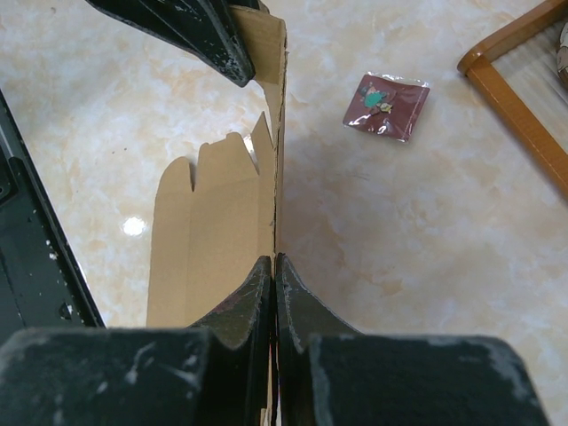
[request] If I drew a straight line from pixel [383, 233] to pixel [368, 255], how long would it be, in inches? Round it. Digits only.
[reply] 1
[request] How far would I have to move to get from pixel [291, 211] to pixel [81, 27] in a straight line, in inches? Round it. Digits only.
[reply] 15
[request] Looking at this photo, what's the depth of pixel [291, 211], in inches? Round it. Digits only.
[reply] 14
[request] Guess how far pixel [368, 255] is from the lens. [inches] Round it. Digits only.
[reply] 13
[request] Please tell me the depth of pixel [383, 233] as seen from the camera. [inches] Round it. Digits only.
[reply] 13
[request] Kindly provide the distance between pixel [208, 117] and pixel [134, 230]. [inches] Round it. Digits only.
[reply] 6
